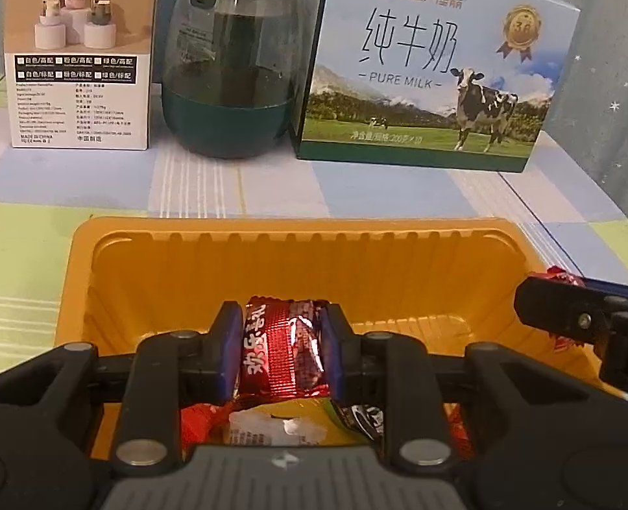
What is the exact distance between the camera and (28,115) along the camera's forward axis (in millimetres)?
366

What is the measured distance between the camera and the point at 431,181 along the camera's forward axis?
0.477 meters

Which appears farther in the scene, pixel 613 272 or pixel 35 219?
pixel 613 272

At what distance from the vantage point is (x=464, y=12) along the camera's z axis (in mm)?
389

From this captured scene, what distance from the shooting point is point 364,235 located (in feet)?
0.905

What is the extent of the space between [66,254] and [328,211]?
21.4 cm

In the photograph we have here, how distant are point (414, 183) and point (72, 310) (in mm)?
354

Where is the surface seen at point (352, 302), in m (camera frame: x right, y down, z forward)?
(0.024, 0.029, 0.301)

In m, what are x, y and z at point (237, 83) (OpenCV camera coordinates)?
(-0.063, -0.143, 0.384)

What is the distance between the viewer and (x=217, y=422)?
222 mm

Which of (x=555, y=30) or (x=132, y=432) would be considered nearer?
(x=132, y=432)

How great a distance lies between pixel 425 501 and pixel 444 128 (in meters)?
0.458

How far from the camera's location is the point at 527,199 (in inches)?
19.19

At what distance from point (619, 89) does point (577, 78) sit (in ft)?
0.326

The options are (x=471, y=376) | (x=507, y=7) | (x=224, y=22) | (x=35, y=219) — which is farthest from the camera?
(x=507, y=7)

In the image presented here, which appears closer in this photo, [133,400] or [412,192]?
[133,400]

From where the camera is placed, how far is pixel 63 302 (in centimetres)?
19.9

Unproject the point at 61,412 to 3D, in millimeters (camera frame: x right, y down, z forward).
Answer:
(-41, 27, 69)

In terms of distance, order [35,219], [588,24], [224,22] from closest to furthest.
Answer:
[35,219] → [224,22] → [588,24]

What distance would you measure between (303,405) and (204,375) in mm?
174

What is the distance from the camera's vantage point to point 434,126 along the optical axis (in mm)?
464

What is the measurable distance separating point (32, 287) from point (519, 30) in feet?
1.563

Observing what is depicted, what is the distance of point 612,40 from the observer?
0.639 meters
